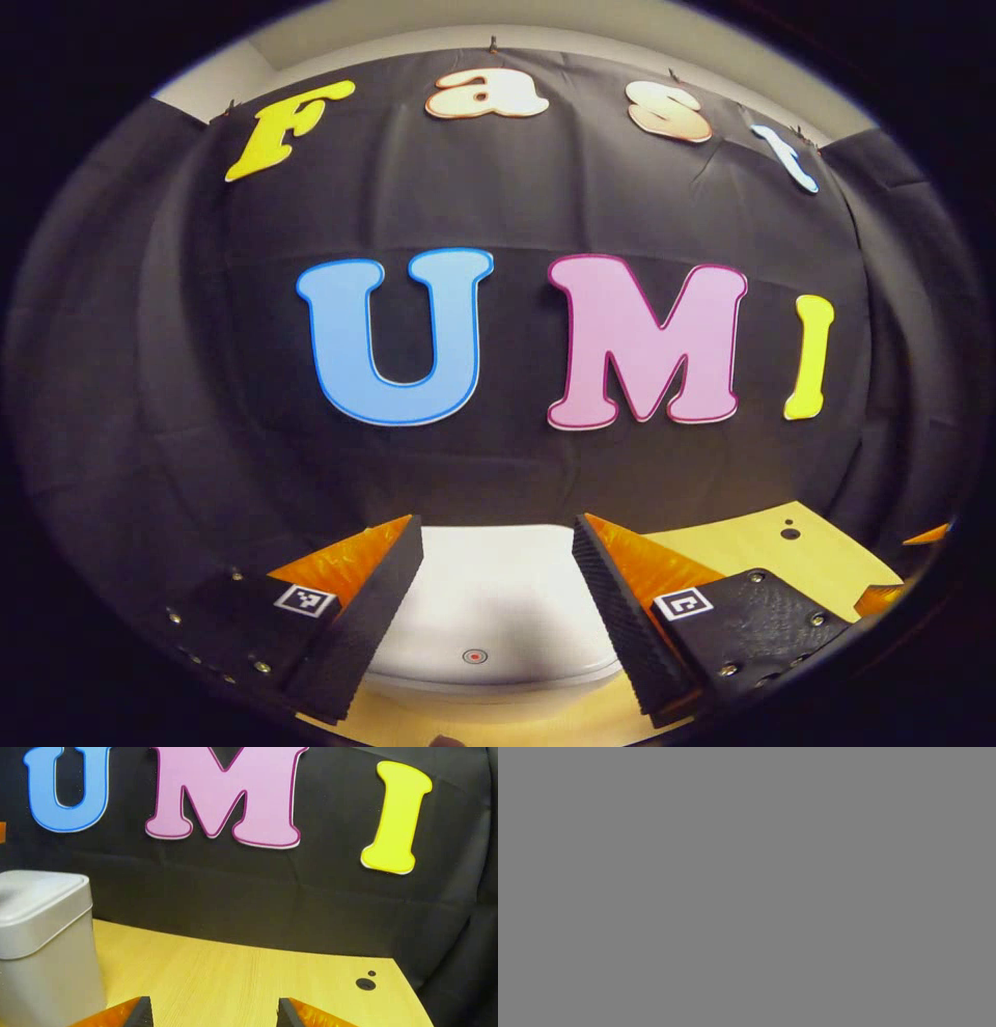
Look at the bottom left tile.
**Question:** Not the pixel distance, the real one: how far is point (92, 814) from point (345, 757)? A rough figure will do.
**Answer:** Straight line: 64 cm.

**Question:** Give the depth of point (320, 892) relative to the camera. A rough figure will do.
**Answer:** Looks like 67 cm.

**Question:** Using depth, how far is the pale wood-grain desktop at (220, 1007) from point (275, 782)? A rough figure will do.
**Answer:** Straight line: 56 cm.

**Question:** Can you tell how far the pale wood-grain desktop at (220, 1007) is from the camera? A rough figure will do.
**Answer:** It's roughly 50 cm from the lens.

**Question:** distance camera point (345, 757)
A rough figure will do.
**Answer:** 52 cm or so.

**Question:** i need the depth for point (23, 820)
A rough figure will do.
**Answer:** Roughly 51 cm from the viewpoint.

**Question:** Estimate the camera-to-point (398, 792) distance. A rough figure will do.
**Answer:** Point (398, 792) sits about 55 cm away.

